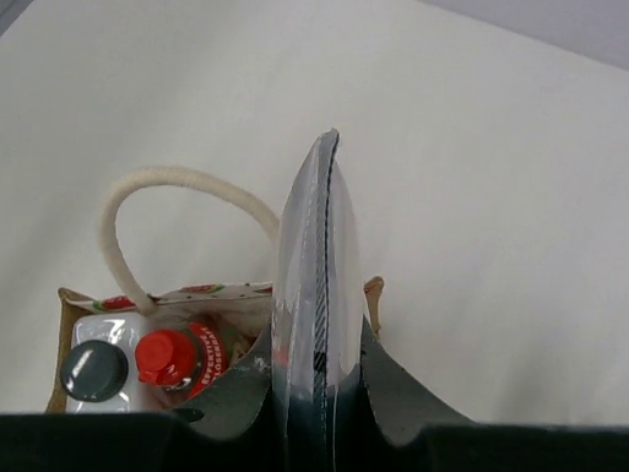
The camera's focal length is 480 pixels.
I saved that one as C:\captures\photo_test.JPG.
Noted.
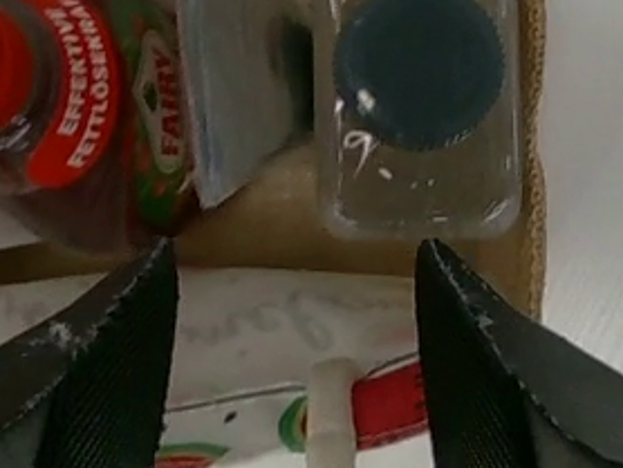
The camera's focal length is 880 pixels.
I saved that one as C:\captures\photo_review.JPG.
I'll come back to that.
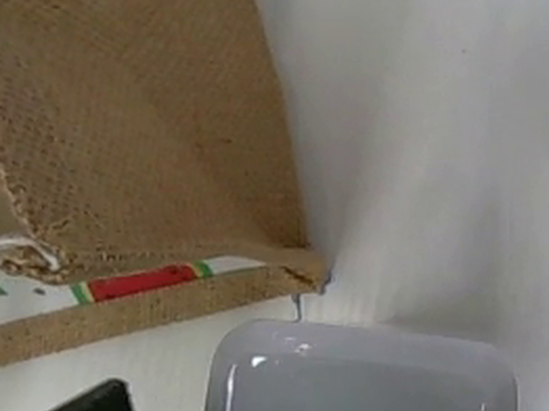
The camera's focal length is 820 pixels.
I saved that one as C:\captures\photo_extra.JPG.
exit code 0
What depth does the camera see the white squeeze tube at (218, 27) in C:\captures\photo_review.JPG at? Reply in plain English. 177 millimeters, roughly.
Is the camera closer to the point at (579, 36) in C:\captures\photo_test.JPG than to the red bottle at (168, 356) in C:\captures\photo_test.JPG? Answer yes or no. No
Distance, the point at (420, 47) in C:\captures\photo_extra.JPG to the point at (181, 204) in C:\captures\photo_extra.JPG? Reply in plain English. Roughly 122 millimeters.
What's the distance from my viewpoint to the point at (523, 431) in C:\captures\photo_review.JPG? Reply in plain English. Roughly 80 millimeters.
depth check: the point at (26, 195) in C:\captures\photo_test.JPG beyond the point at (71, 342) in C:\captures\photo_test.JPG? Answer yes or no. Yes
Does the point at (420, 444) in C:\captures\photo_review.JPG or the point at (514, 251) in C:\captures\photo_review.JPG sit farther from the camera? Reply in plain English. The point at (420, 444) in C:\captures\photo_review.JPG, I'd say.
